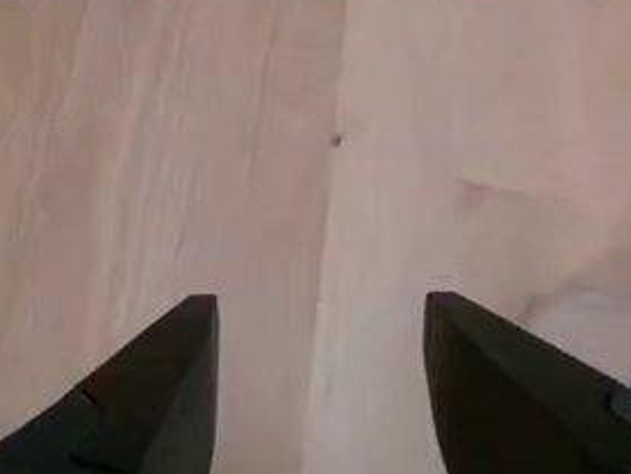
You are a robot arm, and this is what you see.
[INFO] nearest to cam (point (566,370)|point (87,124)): point (566,370)
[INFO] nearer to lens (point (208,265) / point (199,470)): point (199,470)
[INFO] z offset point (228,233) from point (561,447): 17 cm
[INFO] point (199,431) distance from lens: 9 cm
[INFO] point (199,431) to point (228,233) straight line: 15 cm
